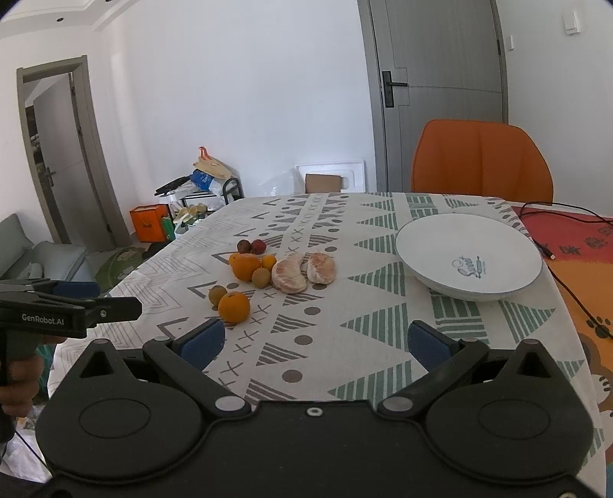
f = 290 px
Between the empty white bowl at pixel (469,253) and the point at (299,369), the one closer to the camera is the point at (299,369).
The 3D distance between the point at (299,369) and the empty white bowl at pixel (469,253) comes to 28.7 centimetres.
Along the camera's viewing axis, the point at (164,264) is 47.1 centimetres out.
